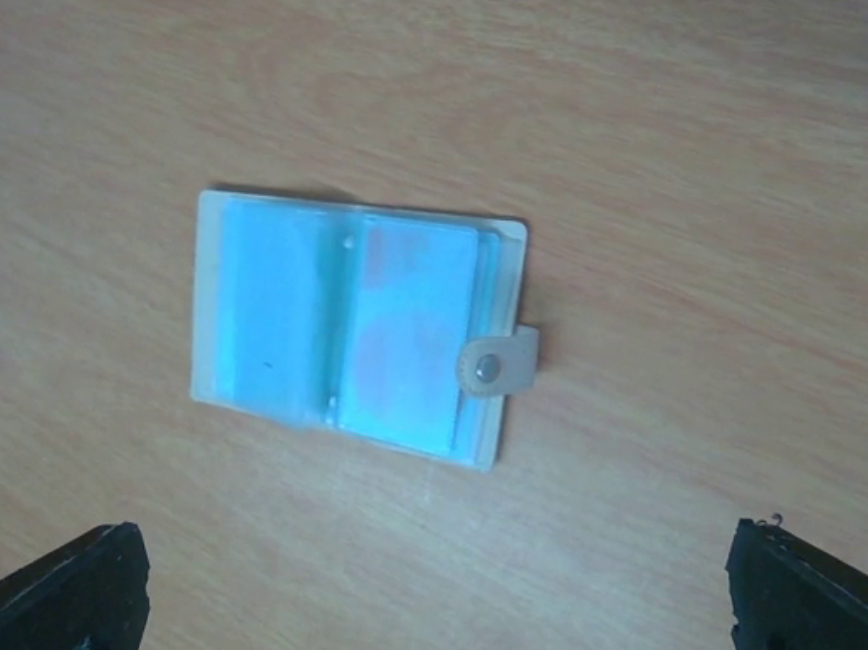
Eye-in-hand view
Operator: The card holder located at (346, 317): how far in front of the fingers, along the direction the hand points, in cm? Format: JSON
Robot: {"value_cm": 18.8}
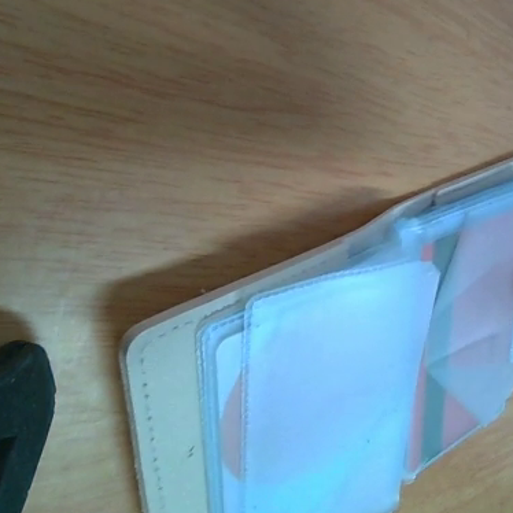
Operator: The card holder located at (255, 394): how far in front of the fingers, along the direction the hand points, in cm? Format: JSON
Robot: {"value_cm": 1.9}
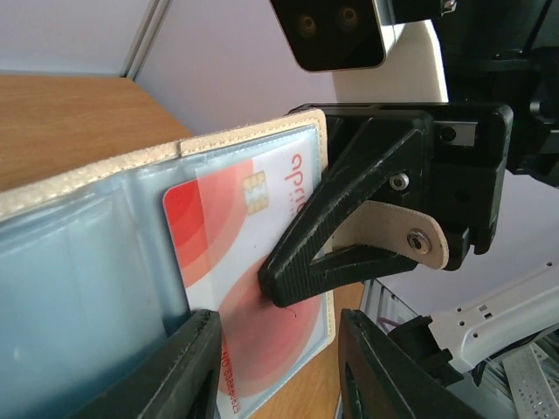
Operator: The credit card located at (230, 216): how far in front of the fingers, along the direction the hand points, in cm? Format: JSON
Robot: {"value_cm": 1.2}
